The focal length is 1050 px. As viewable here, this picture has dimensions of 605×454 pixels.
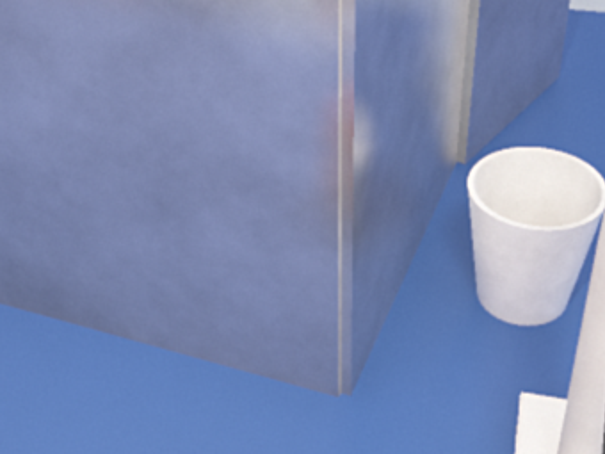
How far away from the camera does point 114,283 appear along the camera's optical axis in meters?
0.630

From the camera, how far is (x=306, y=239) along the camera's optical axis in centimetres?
55.0

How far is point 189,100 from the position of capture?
52.1 centimetres

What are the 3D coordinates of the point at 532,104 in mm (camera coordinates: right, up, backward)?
(188, 100, -857)

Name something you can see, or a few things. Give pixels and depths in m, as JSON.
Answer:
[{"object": "cup", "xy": [525, 255], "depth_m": 0.614}]

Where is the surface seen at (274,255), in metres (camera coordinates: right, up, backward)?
(-0.015, -0.015, -0.566)

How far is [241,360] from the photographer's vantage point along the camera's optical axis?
0.630 metres

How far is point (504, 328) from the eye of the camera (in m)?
0.659

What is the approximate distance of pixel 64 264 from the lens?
0.636 m

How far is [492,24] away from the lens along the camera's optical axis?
2.405 feet

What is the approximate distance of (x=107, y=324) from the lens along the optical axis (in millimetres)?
657
